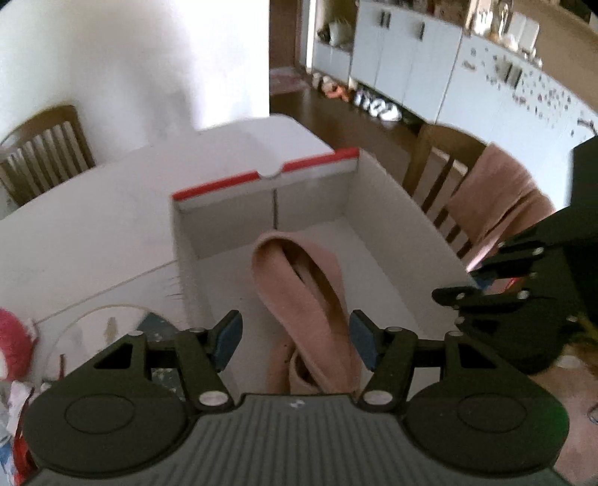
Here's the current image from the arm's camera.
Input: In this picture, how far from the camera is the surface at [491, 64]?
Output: 1.06 m
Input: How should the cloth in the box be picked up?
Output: Pinch a raised fold and lift.
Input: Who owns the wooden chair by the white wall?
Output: I can't tell who owns it from the photo.
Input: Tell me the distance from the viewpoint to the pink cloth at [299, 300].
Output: 0.23 m
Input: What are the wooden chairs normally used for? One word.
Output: Sitting
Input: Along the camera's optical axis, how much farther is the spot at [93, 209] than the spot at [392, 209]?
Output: 0.09 m
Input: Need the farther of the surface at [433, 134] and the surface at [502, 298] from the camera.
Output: the surface at [433, 134]
